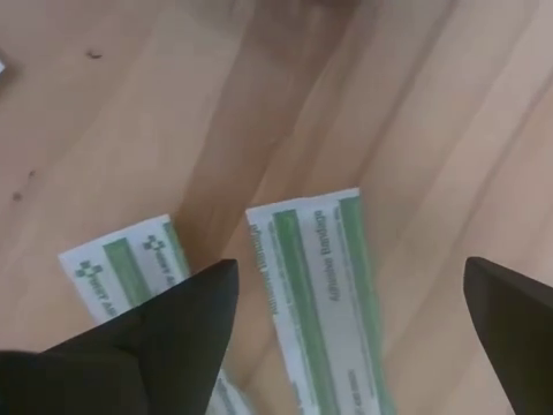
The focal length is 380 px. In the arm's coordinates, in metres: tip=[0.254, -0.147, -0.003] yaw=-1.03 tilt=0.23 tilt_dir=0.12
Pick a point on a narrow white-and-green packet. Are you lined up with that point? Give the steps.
Narrow white-and-green packet: pixel (305, 229)
Spot straight below the gripper: (352, 263)
Offset right in the image ≈ -0.014 m
Offset up in the image ≈ 0.011 m
Image right, in the arm's axes = (cos(yaw), sin(yaw)) = (cos(-1.03), sin(-1.03)) = (0.515, -0.857)
Image up, in the arm's axes = (-sin(yaw), cos(yaw)) = (0.857, 0.515)
Move = offset right · image right + offset up · image up = -0.014 · (0.515, -0.857) + 0.011 · (0.857, 0.515) = (0.002, 0.018) m
Goal = tip + move = (0.254, -0.147) + (0.002, 0.018) = (0.256, -0.129) m
Distance to move = √(0.002² + 0.018²) = 0.018 m
Lined up (within 0.02 m)? 0.018 < 0.02, so yes
